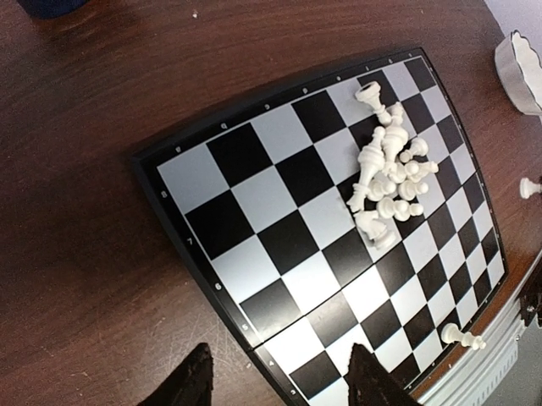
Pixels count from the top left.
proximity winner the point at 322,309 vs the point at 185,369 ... point at 185,369
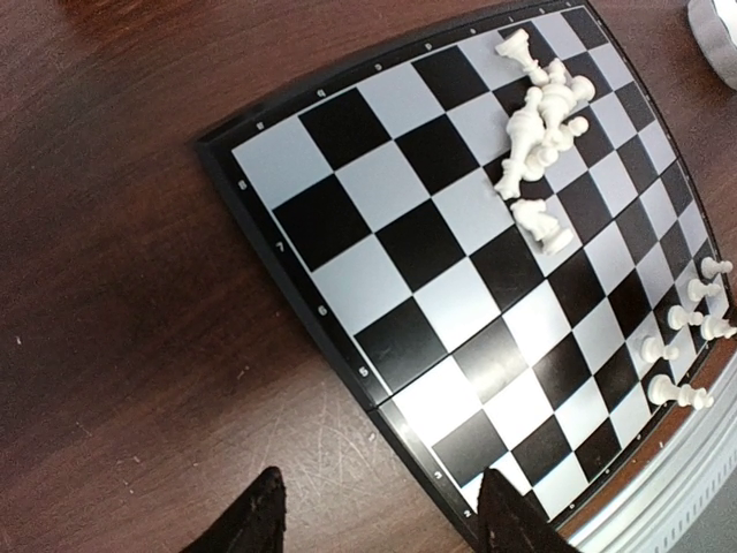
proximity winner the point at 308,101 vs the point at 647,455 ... point at 308,101
